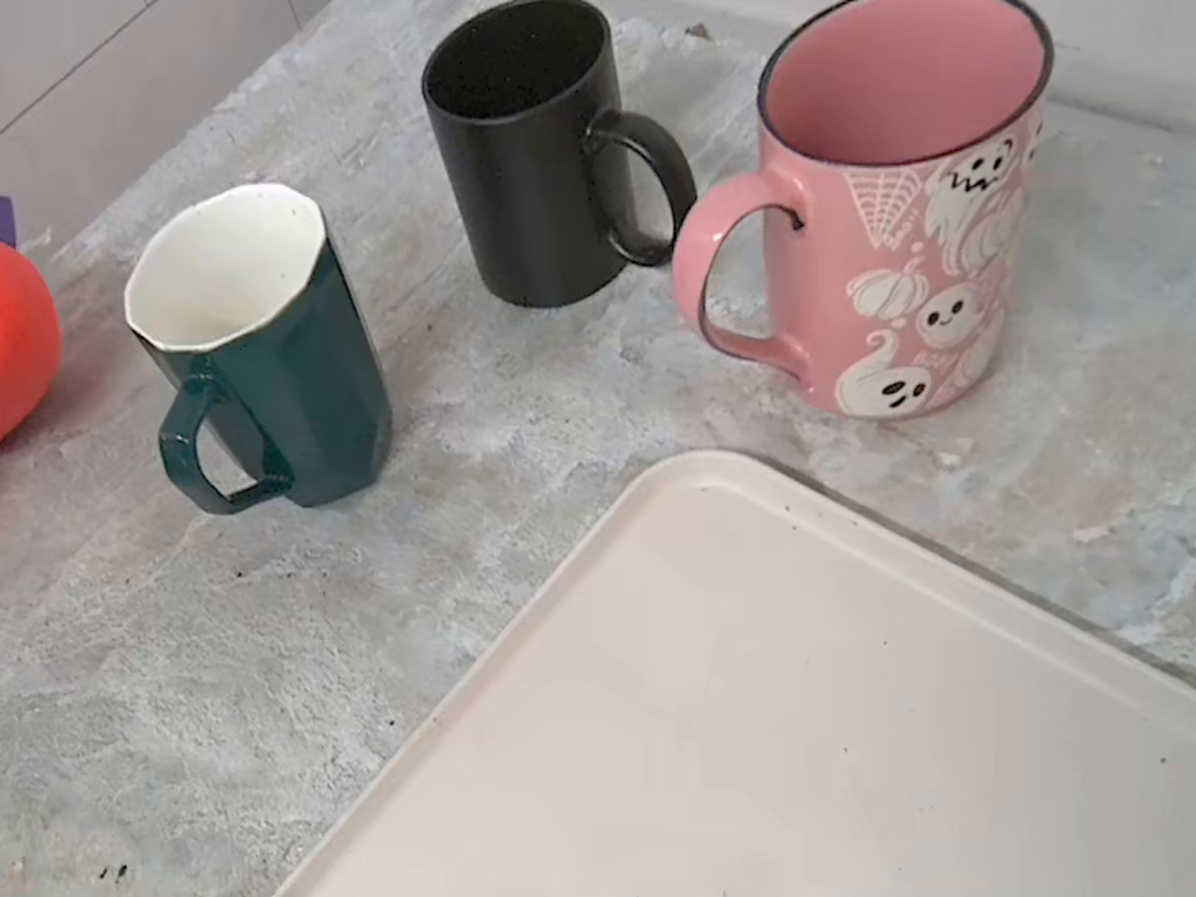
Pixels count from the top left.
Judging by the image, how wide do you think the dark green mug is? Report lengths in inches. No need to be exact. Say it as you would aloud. Three inches.
